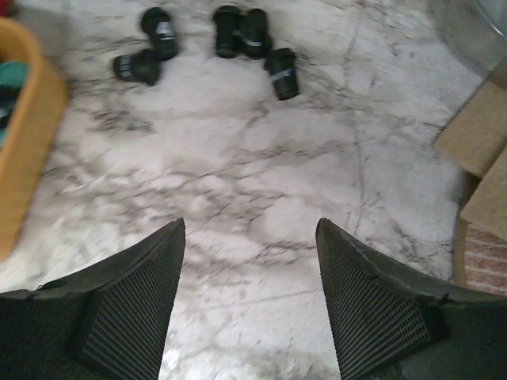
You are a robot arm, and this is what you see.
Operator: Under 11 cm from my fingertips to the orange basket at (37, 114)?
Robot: no
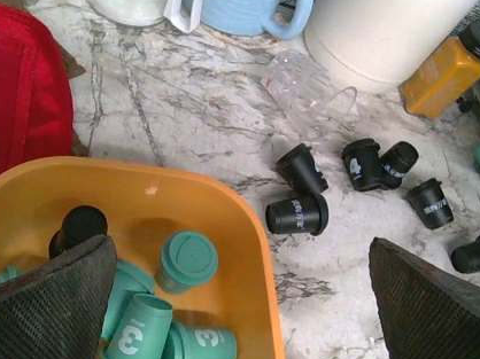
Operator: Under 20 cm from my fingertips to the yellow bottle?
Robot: no
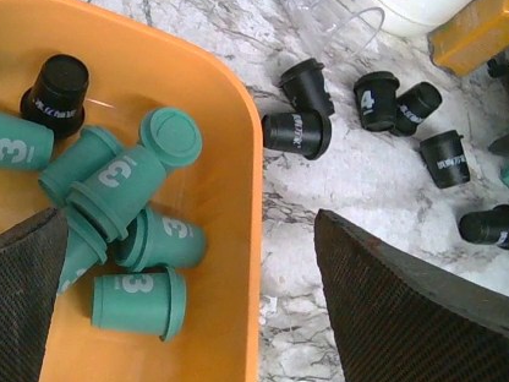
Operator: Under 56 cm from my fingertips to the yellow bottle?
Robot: yes
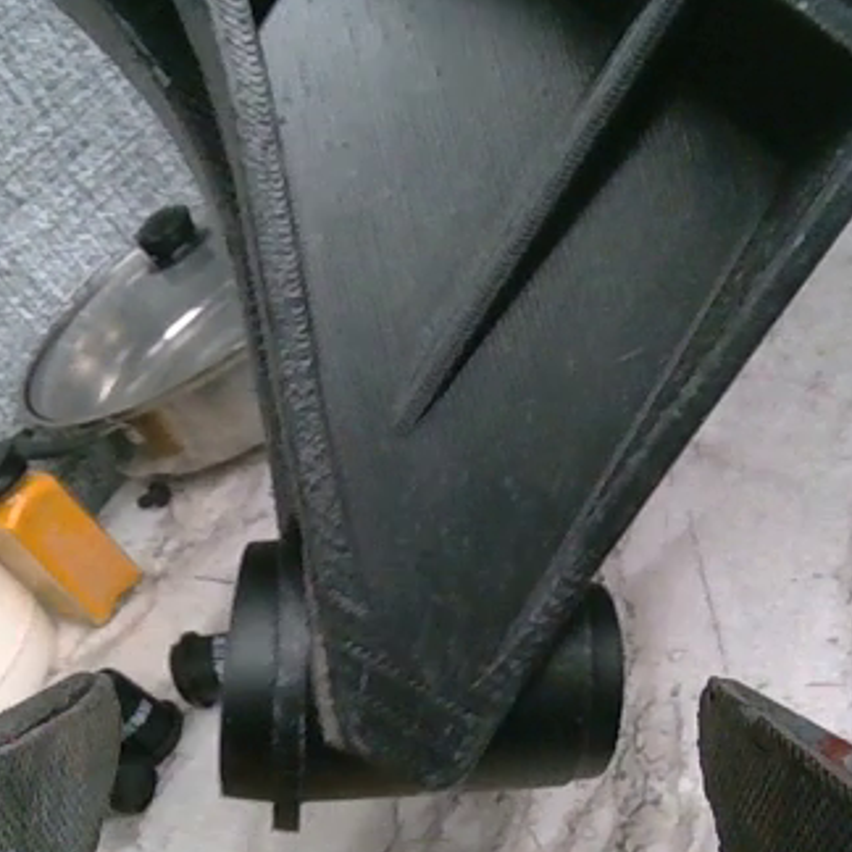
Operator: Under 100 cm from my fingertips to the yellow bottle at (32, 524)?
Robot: yes
